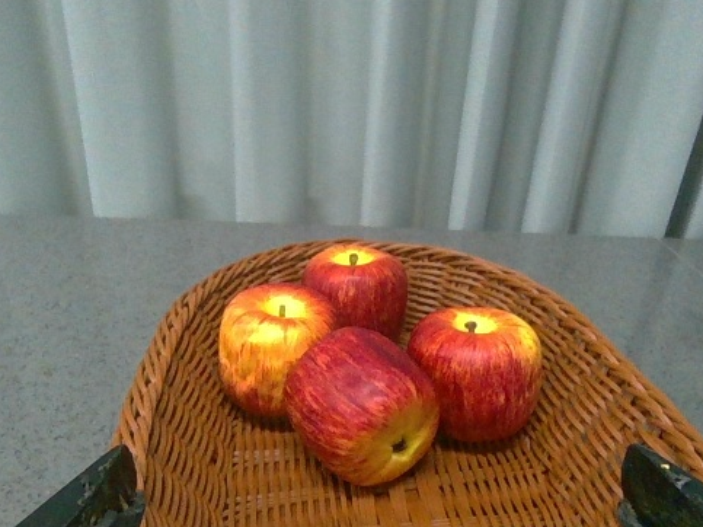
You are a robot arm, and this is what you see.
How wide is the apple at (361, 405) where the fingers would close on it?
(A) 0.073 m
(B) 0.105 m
A
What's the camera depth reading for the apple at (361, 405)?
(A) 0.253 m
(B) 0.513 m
A
